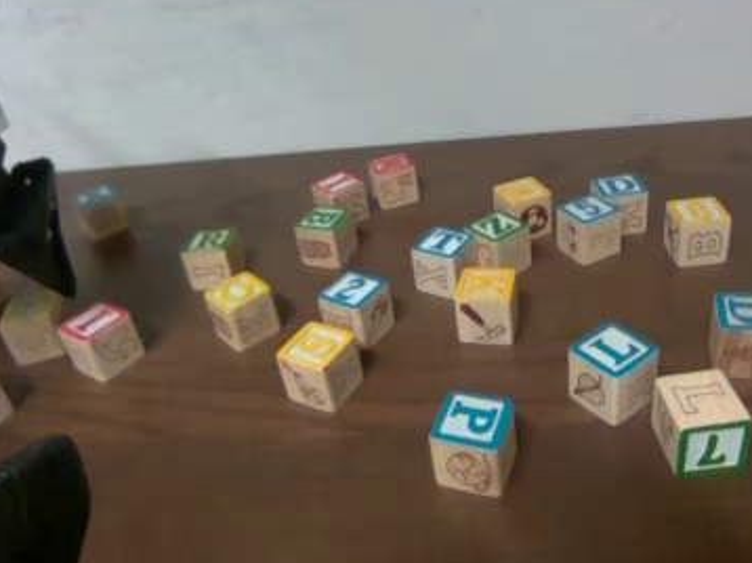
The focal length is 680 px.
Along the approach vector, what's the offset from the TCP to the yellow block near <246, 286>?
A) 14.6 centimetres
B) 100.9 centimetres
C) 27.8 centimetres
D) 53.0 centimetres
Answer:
C)
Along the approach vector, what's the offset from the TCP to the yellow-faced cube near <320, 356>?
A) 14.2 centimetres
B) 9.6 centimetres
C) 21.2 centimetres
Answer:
C)
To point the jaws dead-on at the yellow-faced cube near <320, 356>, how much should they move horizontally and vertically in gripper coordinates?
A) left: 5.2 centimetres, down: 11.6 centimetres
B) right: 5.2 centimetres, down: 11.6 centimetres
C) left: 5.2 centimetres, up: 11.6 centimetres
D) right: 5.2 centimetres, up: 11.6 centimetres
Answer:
A)
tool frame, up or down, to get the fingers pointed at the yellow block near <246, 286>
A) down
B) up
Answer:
A)
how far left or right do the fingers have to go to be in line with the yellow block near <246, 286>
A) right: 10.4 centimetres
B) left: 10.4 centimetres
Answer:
B)
